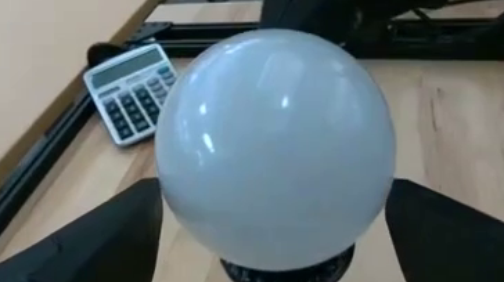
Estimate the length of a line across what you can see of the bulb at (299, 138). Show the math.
True span: about 5.5 cm
Edge pixels: (198, 240), (366, 73)
Span in the image = sqrt((366 - 198)^2 + (240 - 73)^2) = 237 px
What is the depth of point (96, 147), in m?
0.571
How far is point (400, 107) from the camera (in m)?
0.529
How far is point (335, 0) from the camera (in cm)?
13.4
